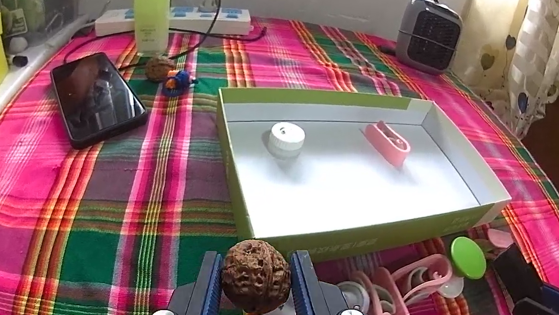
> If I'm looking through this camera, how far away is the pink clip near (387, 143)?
around 25.1 centimeters
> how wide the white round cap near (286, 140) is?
around 2.7 centimeters
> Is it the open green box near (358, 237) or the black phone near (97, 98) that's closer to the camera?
the open green box
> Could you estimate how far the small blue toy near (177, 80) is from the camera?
around 27.9 centimeters
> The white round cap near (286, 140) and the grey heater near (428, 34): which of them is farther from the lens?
the grey heater
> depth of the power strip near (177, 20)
around 39.9 centimeters
